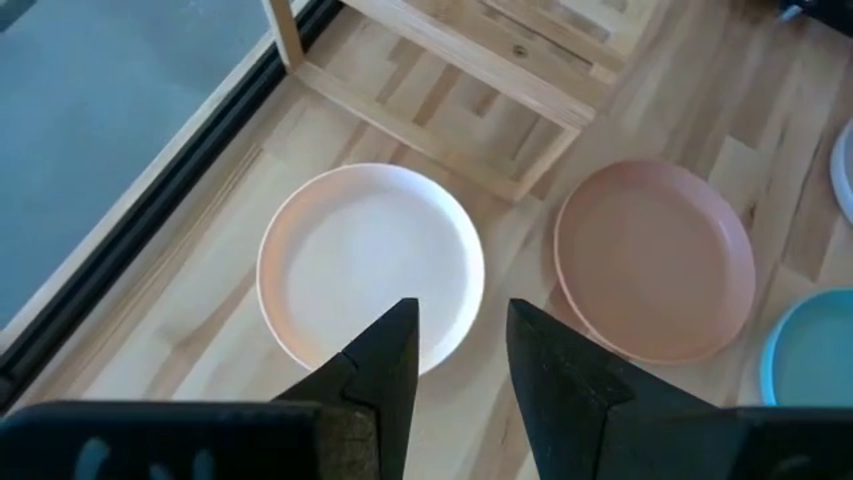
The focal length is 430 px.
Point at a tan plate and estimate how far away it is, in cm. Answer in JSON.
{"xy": [653, 252], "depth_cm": 40.3}
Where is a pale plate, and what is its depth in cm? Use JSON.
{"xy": [371, 242], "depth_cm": 38.1}
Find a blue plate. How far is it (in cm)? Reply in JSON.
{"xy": [807, 358], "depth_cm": 39.1}
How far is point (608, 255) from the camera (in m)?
0.398
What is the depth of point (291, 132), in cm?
40.0
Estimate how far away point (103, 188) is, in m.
1.194
